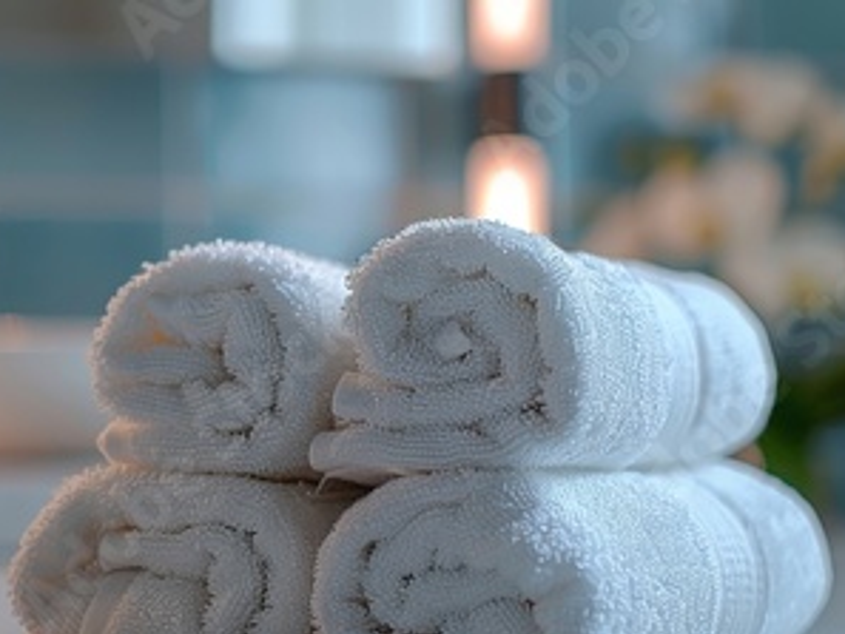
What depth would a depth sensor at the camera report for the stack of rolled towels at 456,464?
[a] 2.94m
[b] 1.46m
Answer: [b]
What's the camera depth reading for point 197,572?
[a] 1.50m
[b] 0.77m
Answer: [a]
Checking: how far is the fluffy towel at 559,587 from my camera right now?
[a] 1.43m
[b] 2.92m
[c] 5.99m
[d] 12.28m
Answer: [a]
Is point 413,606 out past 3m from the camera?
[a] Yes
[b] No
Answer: [b]
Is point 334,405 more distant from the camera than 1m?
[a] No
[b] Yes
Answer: [b]
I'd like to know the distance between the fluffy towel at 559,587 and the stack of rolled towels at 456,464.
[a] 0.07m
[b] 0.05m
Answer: [a]
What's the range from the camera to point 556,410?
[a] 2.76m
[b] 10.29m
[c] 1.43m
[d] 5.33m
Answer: [c]
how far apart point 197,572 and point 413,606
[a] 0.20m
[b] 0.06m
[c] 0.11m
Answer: [c]
